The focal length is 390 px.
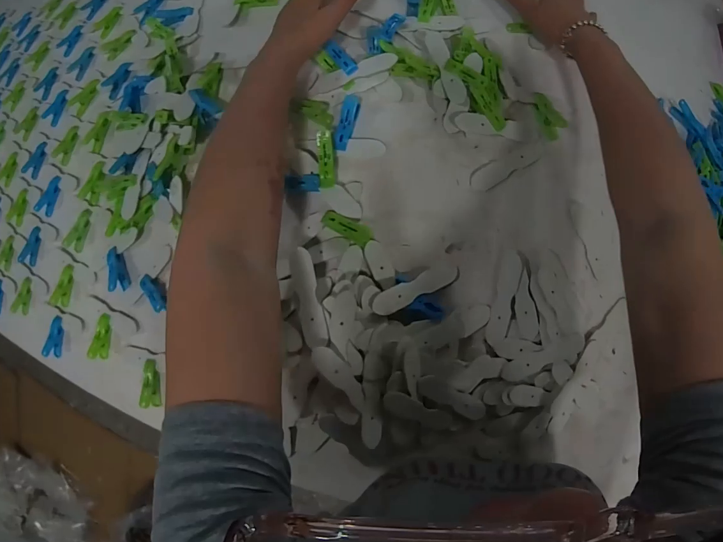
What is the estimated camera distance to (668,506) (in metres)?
0.126

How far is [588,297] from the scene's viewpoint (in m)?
0.357

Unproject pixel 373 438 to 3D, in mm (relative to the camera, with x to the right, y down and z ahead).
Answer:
(10, 146, 321)

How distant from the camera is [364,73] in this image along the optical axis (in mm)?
350

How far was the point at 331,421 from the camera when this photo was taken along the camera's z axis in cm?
32.5

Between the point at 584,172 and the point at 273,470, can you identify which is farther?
the point at 584,172

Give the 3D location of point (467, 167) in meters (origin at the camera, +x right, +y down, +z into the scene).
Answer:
(0.103, -0.104, 0.370)

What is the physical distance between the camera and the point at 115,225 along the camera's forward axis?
1.193 feet

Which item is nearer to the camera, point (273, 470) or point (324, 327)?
point (273, 470)

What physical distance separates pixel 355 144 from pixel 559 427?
360 millimetres

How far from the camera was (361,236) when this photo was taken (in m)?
0.353

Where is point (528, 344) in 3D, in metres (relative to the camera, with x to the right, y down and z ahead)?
(0.161, 0.070, 0.353)

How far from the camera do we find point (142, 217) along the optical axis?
0.376 meters

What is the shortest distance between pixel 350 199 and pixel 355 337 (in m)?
0.130

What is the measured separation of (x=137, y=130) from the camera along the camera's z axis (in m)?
0.380

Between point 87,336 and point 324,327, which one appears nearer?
point 324,327

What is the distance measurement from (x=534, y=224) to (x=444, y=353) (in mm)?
156

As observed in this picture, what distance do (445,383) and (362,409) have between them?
80mm

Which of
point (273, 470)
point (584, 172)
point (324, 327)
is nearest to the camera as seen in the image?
point (273, 470)

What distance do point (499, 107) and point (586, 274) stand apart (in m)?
0.194

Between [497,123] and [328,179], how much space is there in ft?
0.576

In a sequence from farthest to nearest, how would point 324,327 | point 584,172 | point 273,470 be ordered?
point 584,172 → point 324,327 → point 273,470

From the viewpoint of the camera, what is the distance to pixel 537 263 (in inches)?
14.21
